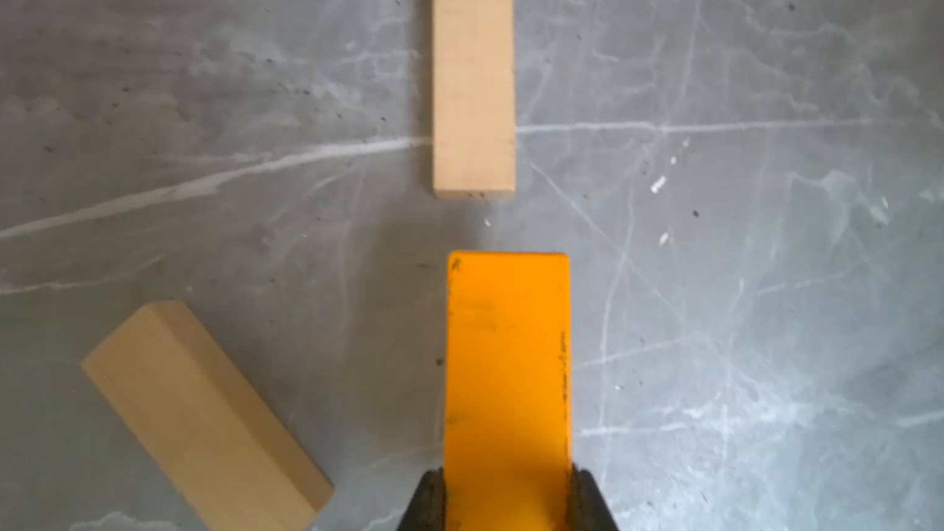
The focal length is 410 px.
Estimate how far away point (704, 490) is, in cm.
13.2
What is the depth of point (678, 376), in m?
0.133
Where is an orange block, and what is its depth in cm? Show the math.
Pixel: (508, 377)
Edge pixels: (444, 447), (570, 448)
Apparent size = sqrt((570 - 444)^2 + (448 - 447)^2) = 126 px
Real size ≈ 2.6 cm
Distance from the camera = focal length * real size / apparent size = 410 * 2.6 / 126 = 8.5 cm
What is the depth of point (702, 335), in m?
0.134
